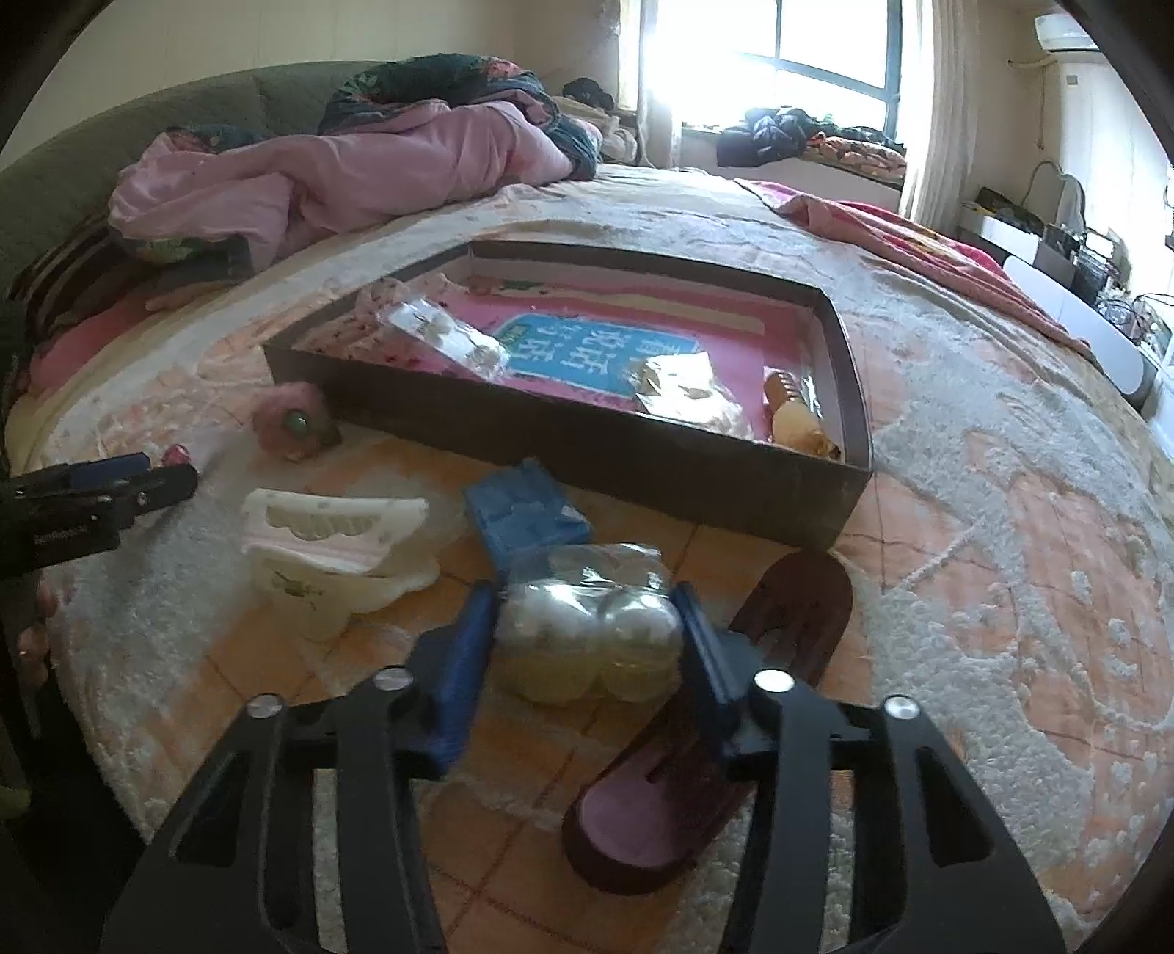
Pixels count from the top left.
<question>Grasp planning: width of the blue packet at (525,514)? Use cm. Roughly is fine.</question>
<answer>3 centimetres.</answer>
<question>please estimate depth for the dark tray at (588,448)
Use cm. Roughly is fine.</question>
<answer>16 centimetres.</answer>
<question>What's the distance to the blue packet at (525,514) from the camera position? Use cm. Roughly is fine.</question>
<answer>13 centimetres.</answer>
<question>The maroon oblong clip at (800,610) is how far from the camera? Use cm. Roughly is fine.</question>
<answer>11 centimetres.</answer>
